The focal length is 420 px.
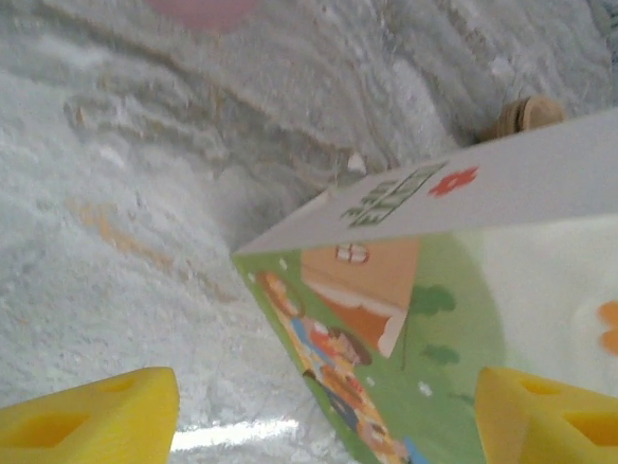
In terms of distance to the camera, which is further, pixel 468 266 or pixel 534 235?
pixel 468 266

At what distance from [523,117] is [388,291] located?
0.322 m

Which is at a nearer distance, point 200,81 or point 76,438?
point 76,438

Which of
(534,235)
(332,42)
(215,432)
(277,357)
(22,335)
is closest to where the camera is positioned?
(534,235)

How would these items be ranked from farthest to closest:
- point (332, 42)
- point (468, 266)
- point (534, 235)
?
point (332, 42) > point (468, 266) > point (534, 235)

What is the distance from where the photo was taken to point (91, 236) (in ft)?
0.831

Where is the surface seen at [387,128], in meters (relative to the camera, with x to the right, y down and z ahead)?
(0.077, -0.100, 0.400)

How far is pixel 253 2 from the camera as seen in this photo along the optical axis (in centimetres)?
32.4

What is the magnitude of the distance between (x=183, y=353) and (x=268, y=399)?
7.7 centimetres

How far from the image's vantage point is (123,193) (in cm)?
26.5

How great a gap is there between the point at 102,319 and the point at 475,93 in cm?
45.3

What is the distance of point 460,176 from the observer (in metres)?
0.205

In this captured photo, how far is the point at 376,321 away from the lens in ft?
0.692

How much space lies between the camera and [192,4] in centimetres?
29.2

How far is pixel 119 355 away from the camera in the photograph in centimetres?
25.8

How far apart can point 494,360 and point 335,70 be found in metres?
0.287

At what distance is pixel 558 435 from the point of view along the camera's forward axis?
0.200 feet

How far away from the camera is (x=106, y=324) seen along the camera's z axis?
0.837 ft

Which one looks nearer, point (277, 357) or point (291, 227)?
point (291, 227)

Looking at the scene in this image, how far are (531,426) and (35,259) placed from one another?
0.256m

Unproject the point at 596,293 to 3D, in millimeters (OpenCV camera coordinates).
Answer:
(85, 18, 120)

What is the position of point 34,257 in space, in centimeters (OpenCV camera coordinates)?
(-15.5, 1.5, 23.6)

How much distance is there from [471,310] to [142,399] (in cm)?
12.4
